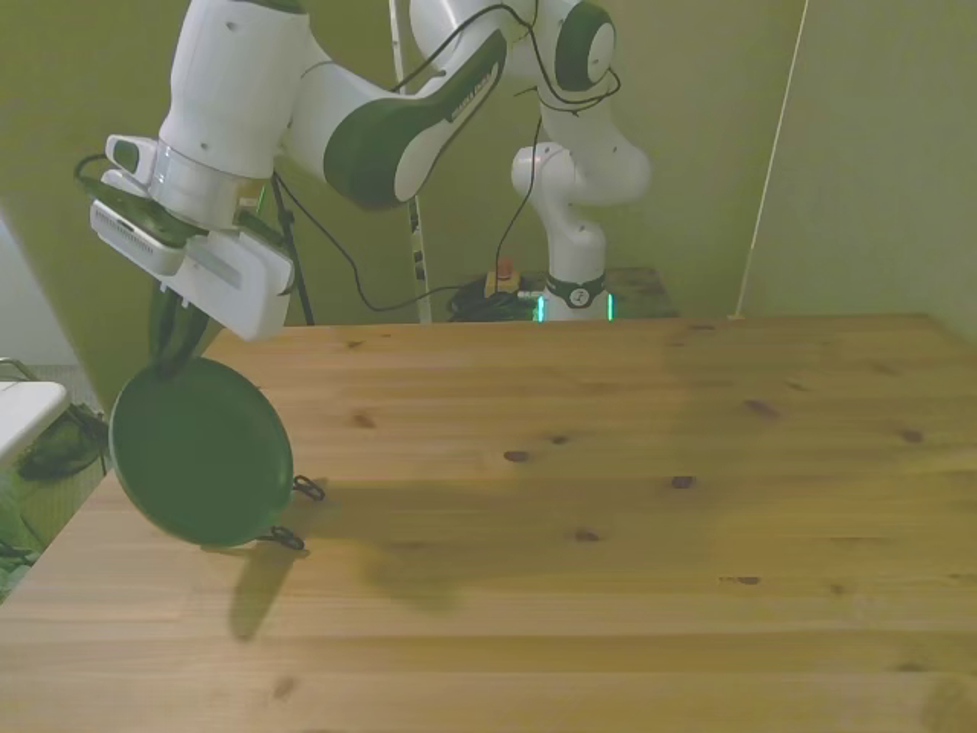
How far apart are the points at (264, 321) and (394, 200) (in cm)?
15.1
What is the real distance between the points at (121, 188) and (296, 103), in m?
0.173
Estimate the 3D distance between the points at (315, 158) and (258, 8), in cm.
11.7
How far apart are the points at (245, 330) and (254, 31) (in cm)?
22.5
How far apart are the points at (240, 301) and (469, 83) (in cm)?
28.8
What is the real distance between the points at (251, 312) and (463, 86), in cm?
28.0
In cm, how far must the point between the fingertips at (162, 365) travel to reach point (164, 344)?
3.4
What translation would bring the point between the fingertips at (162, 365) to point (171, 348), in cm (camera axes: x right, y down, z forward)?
2.3, -1.6, -2.6
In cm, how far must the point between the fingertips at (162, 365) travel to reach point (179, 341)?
4.5
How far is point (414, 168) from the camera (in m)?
0.508
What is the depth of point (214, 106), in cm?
43.5
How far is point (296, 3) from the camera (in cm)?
44.4
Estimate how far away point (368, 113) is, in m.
0.481
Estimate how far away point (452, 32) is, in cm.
58.1
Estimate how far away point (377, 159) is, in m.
0.484
